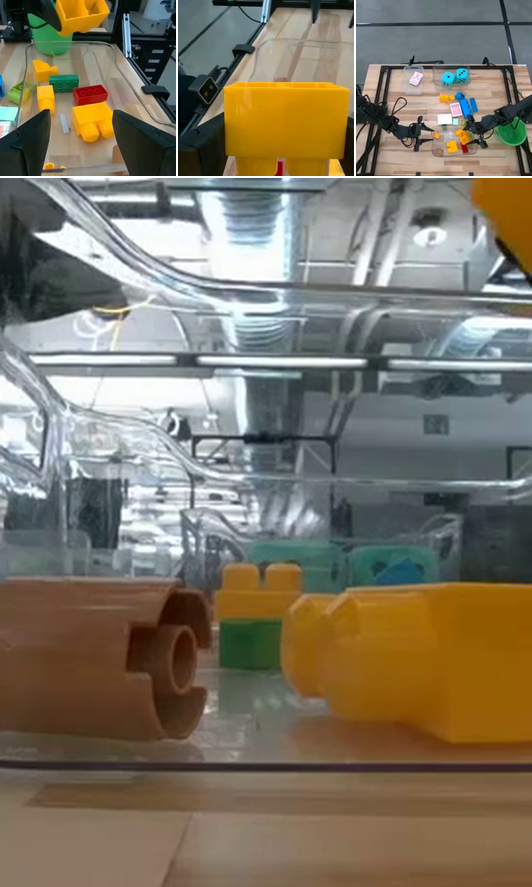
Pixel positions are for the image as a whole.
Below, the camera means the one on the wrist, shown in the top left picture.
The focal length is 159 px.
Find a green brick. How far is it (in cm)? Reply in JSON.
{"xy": [63, 81], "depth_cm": 33.6}
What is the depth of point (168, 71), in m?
2.135
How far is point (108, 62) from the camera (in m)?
0.486
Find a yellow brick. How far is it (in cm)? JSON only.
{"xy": [80, 14], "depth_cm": 21.7}
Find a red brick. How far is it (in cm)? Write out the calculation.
Location: (90, 93)
Edges: (74, 97), (107, 92)
Span in pixels = sqrt((107 - 74)^2 + (97 - 92)^2) = 33 px
True span ≈ 6.9 cm
Distance from the camera = focal length * true span / span in pixels = 159 * 6.9 / 33 = 33.2 cm
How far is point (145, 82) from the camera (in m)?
0.410
